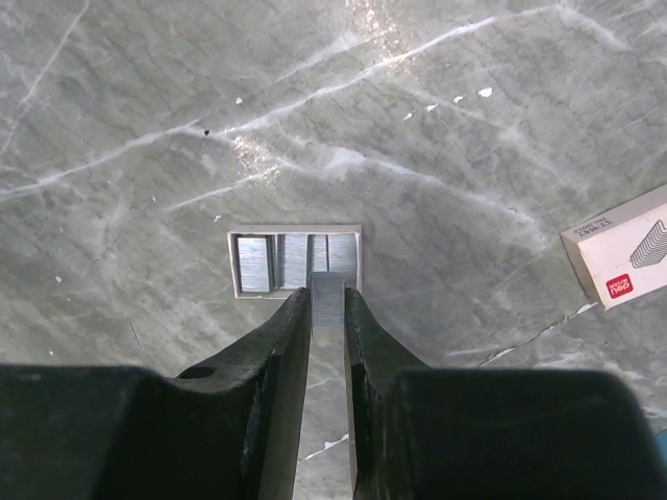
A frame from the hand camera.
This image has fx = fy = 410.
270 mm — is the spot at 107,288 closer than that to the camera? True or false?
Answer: true
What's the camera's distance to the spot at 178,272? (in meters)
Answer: roughly 0.189 m
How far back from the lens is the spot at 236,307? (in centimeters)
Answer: roughly 19.2 cm
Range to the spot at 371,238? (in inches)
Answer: roughly 6.9 in
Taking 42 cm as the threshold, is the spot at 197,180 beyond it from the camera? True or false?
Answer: false
